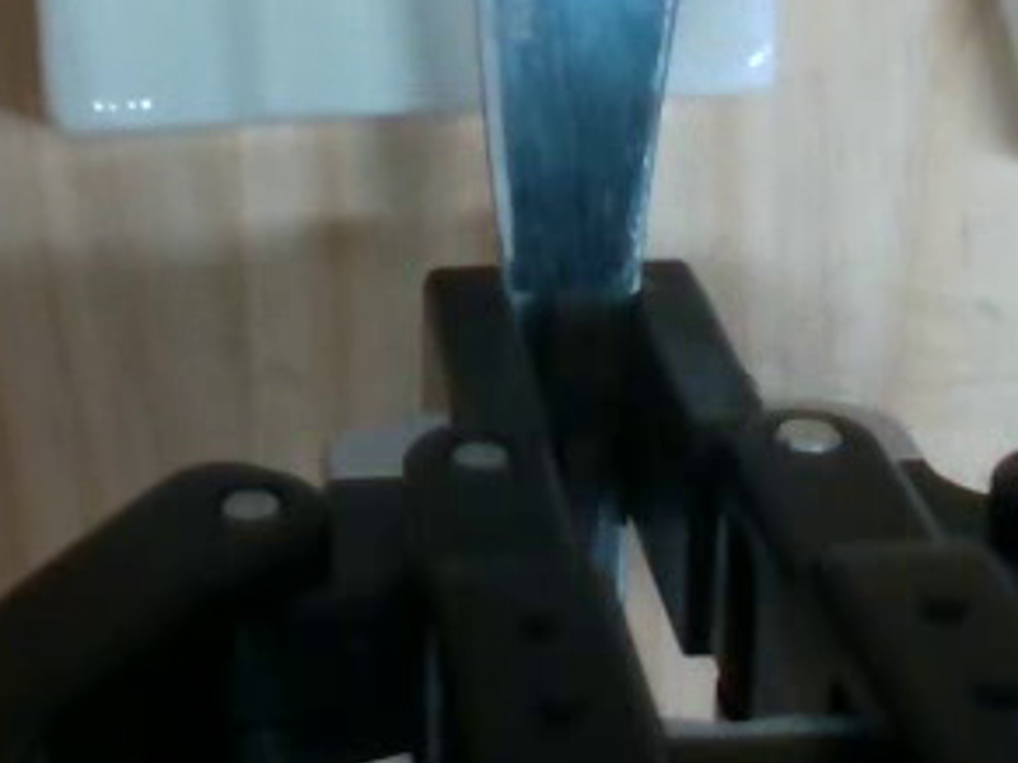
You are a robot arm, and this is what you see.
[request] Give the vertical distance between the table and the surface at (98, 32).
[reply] Its height is 1.5cm.
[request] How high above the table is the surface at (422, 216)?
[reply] It's 0.0cm up.
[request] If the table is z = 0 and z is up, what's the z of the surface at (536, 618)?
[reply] It's 10.5cm up.
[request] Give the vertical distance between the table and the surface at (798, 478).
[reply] It's 7.8cm up.
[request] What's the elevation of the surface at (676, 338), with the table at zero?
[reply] Its height is 4.5cm.
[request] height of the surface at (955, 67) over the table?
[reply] It's 0.0cm up.
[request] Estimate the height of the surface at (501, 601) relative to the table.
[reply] It's 10.2cm up.
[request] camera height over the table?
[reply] The camera is at 22.5cm.
